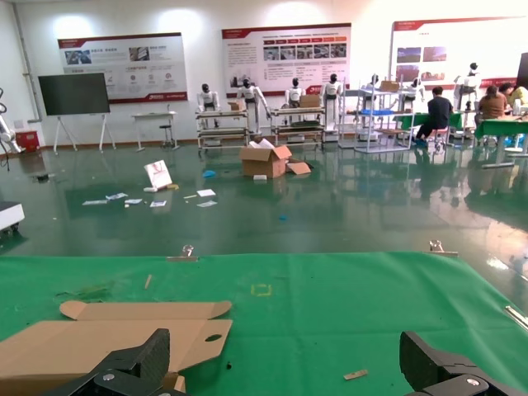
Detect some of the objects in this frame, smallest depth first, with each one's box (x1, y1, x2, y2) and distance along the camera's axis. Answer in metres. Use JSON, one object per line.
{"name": "open brown cardboard box", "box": [0, 301, 232, 396], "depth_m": 0.429}
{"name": "white paper sheet", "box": [197, 189, 216, 197], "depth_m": 4.071}
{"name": "open brown cardboard box", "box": [239, 139, 292, 178], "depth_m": 4.260}
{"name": "white humanoid robot", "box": [454, 63, 482, 111], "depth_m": 6.331}
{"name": "white poster board", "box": [390, 17, 528, 89], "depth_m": 6.517}
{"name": "red box", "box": [16, 131, 40, 153], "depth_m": 6.685}
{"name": "black display screen", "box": [39, 73, 110, 116], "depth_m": 6.765}
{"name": "white humanoid robot", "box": [285, 78, 306, 143], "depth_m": 6.805}
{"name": "white humanoid robot", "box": [320, 73, 342, 143], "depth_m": 6.807}
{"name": "white poster board", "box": [58, 33, 187, 104], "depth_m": 6.836}
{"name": "white poster board", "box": [223, 23, 351, 97], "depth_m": 6.849}
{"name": "white humanoid robot", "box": [237, 78, 271, 134], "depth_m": 7.017}
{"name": "white humanoid robot", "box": [197, 83, 220, 128], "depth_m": 7.056}

